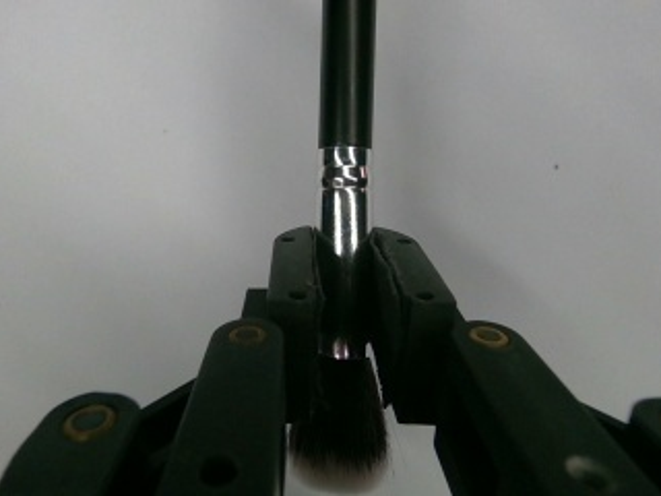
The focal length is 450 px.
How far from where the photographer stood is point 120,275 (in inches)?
5.82

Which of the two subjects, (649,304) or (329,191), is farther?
(649,304)

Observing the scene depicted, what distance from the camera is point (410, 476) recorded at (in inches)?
6.05

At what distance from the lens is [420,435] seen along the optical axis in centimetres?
15.3

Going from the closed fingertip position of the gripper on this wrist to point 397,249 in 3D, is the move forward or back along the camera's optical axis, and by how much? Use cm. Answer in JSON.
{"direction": "back", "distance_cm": 2.1}

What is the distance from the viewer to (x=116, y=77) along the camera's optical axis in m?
0.14

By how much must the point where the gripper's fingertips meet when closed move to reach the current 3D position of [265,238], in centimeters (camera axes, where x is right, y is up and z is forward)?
(-2.4, 1.0, 3.6)

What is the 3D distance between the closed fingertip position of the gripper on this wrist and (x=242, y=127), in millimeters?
65

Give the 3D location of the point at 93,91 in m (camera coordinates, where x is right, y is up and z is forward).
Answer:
(-0.079, 0.052, 0.144)

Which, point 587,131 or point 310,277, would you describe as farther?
point 587,131

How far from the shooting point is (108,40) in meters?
0.14

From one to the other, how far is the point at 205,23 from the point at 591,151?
0.438ft

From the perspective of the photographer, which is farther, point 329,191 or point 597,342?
point 597,342

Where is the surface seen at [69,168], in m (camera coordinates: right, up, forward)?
(-0.088, 0.027, 0.145)

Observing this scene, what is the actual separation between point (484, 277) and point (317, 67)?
0.291 ft

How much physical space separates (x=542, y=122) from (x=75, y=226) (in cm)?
15.9

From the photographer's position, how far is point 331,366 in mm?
89

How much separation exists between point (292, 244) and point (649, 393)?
0.465ft

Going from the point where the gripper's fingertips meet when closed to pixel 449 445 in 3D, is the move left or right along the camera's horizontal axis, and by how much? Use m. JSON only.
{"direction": "right", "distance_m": 0.017}

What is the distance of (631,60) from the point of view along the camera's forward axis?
0.495ft

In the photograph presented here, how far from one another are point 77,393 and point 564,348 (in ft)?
0.55

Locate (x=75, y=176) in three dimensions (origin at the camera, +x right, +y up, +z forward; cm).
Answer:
(-8.6, 2.4, 14.5)

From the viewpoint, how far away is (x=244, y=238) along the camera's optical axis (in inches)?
5.86

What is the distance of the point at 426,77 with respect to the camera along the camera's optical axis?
14.8 cm

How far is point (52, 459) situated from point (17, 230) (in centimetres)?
12.6
